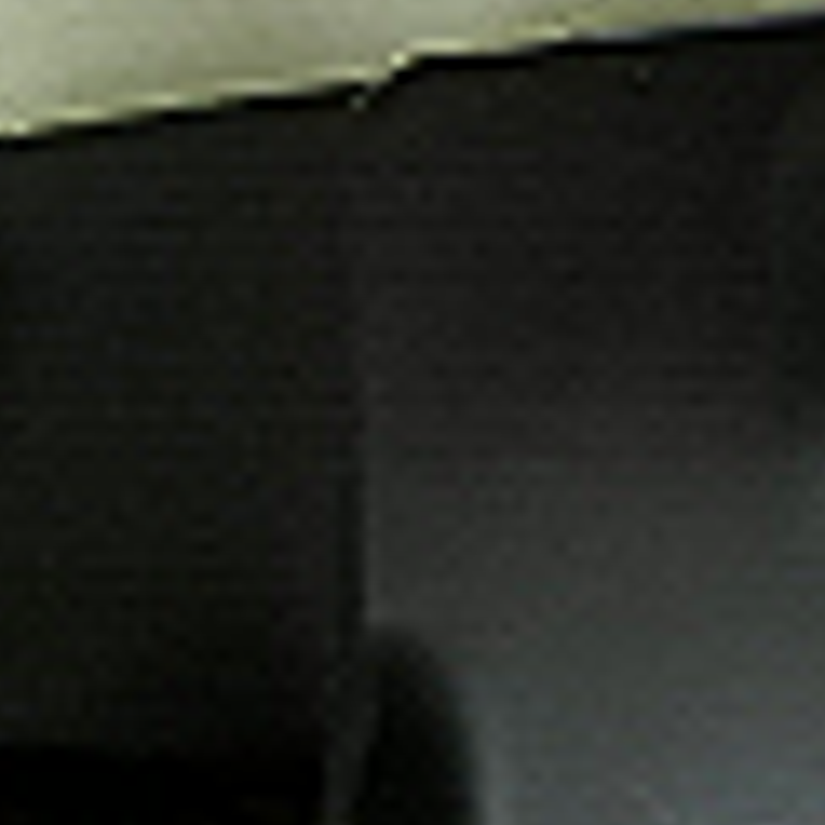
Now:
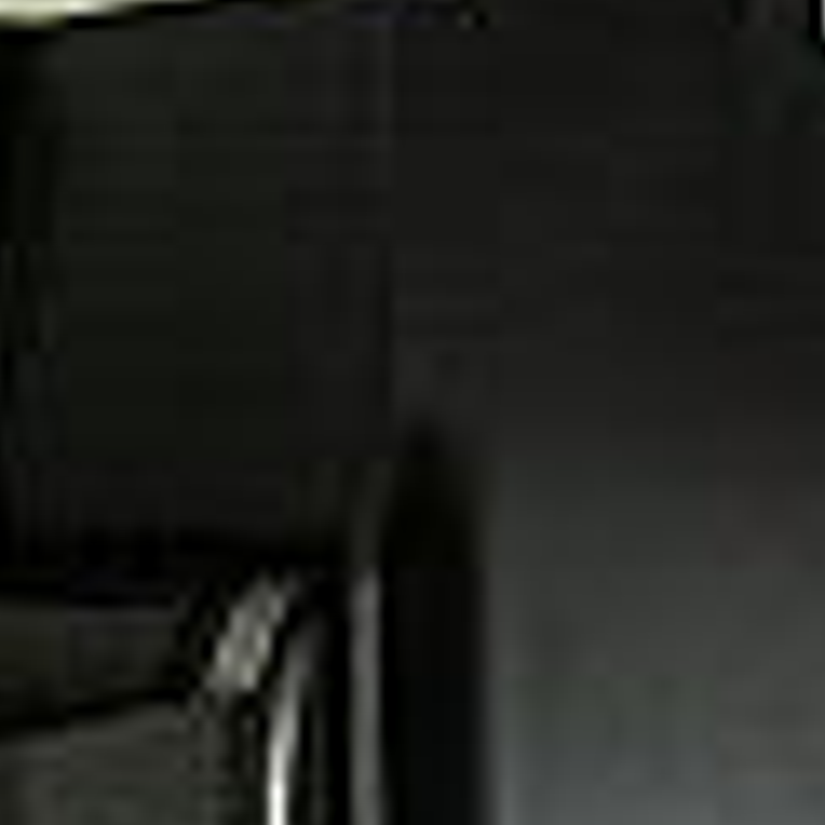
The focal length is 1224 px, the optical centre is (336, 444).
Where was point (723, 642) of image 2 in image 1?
out of view
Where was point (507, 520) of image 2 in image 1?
[501, 776]
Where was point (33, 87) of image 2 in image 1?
out of view
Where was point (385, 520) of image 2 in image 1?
[361, 782]
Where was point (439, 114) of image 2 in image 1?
[411, 295]
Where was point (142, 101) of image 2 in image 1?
[80, 244]
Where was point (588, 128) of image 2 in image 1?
[583, 313]
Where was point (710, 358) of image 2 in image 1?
[731, 588]
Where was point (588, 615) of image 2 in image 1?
out of view
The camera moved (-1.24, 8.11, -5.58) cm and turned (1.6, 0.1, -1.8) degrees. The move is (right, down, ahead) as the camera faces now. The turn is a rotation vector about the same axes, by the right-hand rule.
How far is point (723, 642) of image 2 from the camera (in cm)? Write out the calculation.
Match in image 1: out of view, so can't triangulate
Depth ≈ 38.3 cm
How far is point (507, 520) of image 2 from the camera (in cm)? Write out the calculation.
Match in image 1: (501, 776)
Lens distortion: small
Corrected for the turn = (501, 776) rotated by (-1.6, -0.1, 1.8) degrees = (489, 818)
Disparity in y = 818 - 520 = 298 px
Pixels from centre = 818 - 444 = 374 px
Depth = (focal length · move down - pixels from centre · move ahead) / disparity = (1224 · 8.11 - 374 · (-5.58)) / 298 = (9926.64 - (-2086.92)) / 298 = 12013.56 / 298 = 40.3 cm
